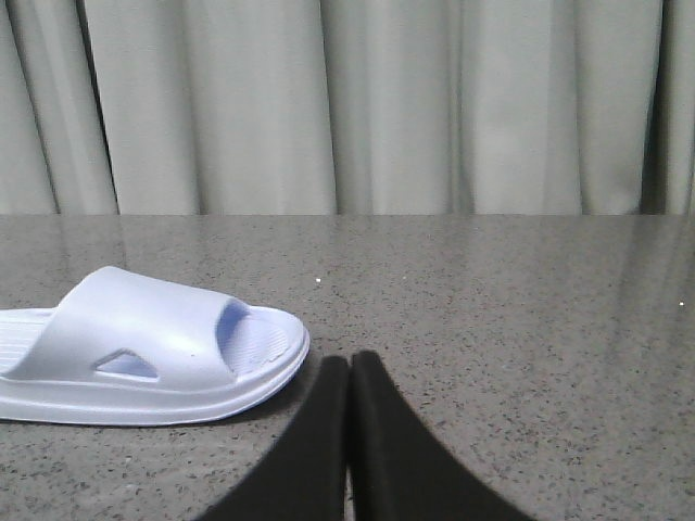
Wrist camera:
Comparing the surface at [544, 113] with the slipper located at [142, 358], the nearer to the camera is the slipper located at [142, 358].
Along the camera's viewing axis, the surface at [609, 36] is 58.5 centimetres out.
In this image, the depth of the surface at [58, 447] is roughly 25.5 centimetres.
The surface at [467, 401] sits 28.7 centimetres from the camera.
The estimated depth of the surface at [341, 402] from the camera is 9.1 centimetres.
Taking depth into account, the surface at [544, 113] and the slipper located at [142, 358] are 51.1 centimetres apart.
